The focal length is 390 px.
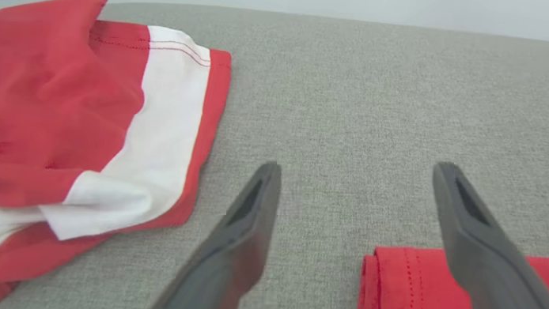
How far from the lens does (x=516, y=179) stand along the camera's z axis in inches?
7.74

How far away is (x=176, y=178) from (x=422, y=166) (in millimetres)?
128

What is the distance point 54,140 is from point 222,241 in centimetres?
13.1

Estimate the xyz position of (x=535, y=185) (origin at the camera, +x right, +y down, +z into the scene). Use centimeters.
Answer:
(14.6, 1.8, 19.4)

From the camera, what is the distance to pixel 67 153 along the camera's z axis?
0.18 meters

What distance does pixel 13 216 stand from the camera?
0.17 metres

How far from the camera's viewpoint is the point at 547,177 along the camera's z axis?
0.647ft

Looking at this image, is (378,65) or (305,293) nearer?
(305,293)

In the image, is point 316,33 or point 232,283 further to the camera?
point 316,33

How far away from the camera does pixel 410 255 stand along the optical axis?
157mm

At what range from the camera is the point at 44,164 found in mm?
174

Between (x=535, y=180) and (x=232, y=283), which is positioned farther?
(x=535, y=180)

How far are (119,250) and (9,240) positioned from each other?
4.0 centimetres

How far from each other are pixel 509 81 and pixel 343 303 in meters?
0.22

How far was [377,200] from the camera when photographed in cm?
19.4

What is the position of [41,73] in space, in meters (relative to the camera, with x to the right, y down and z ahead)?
(-0.109, -0.039, 0.202)

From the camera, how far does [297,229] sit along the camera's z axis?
186 millimetres
